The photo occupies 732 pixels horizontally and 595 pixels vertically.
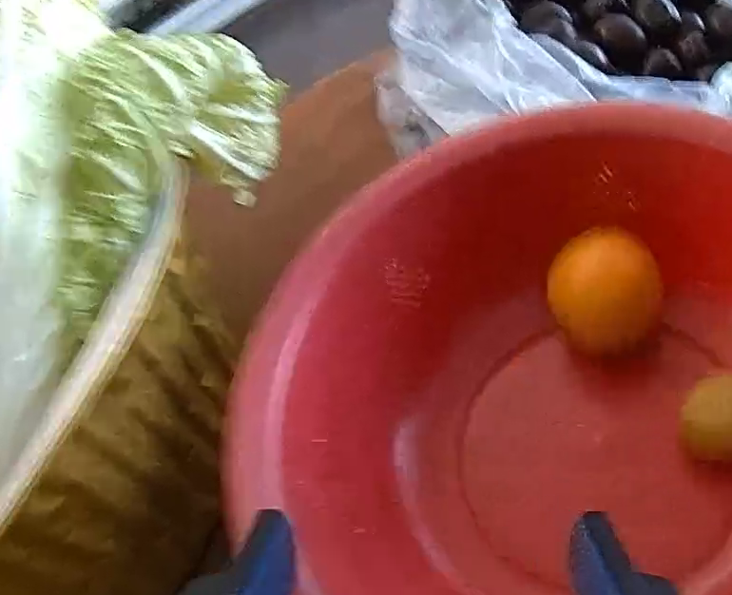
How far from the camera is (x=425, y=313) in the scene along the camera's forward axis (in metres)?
0.199

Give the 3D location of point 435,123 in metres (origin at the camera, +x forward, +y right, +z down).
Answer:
(0.217, 0.025, -0.067)

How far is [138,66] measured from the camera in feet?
0.525

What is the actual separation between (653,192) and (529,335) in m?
0.067

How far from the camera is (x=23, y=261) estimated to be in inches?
5.94

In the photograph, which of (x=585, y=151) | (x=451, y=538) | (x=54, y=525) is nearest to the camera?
(x=54, y=525)

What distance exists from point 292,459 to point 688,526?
11.5cm

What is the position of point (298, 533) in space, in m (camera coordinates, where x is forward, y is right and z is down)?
(0.133, -0.017, 0.056)

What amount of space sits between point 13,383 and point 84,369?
40 millimetres

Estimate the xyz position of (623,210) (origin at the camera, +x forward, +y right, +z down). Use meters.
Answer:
(0.187, 0.087, -0.032)

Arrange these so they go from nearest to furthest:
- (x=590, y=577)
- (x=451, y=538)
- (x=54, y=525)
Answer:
(x=590, y=577)
(x=54, y=525)
(x=451, y=538)

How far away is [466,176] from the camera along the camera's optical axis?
192 mm

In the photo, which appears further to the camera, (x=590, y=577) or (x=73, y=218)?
(x=73, y=218)

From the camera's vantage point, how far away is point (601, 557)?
8.6 cm

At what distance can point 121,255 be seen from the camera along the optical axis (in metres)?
0.164

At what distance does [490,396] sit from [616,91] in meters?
0.119

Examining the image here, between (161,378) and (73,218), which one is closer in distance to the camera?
(73,218)

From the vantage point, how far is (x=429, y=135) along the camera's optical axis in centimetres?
22.8

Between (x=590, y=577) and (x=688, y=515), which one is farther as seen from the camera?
(x=688, y=515)

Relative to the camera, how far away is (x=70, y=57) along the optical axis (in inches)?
6.31

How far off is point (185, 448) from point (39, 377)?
5.6 centimetres

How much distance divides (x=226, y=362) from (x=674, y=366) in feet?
0.539

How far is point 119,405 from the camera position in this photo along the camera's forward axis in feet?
0.509
